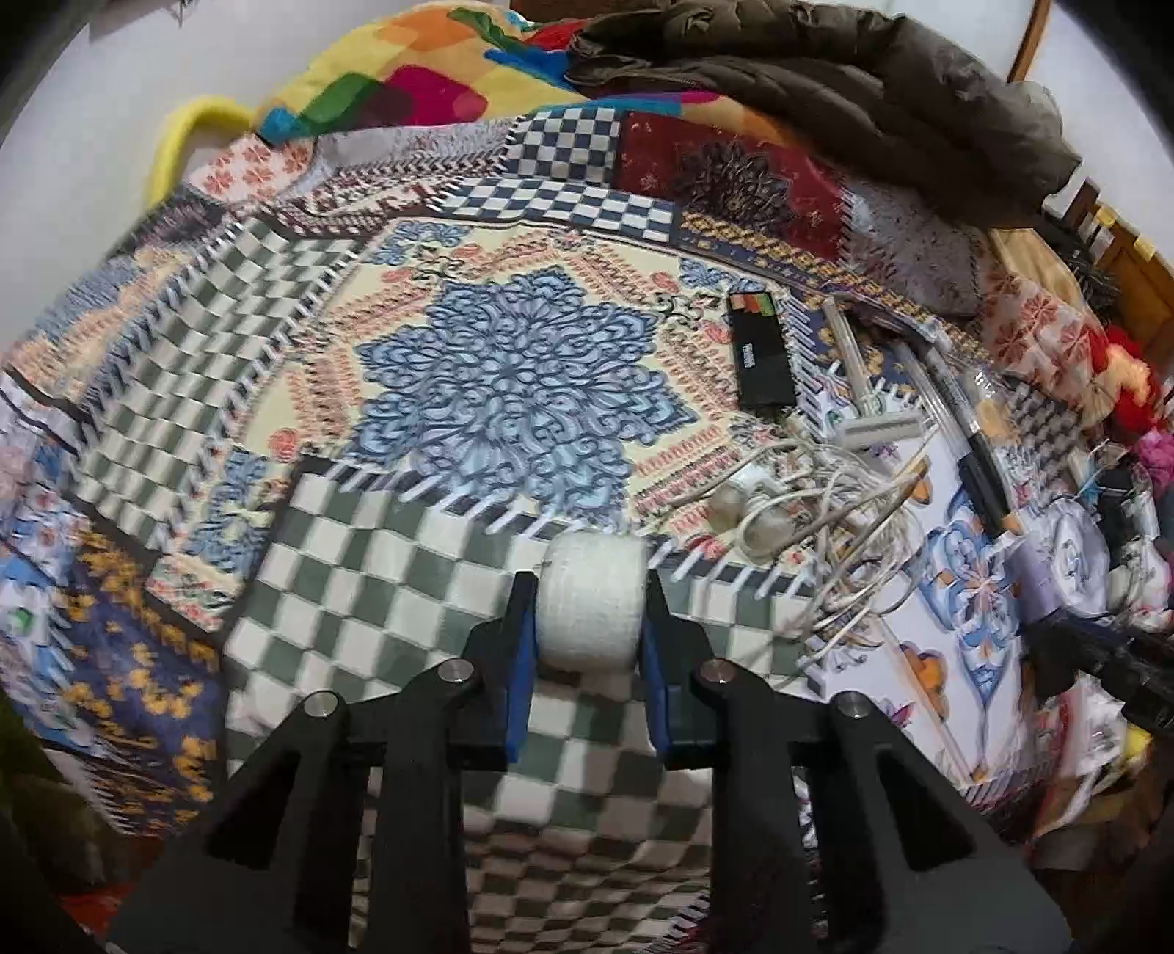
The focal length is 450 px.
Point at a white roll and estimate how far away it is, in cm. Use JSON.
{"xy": [591, 605], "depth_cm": 10.5}
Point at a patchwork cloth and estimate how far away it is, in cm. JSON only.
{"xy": [513, 382], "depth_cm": 17.0}
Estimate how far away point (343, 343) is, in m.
0.174
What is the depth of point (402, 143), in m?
0.343
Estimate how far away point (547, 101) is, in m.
0.358
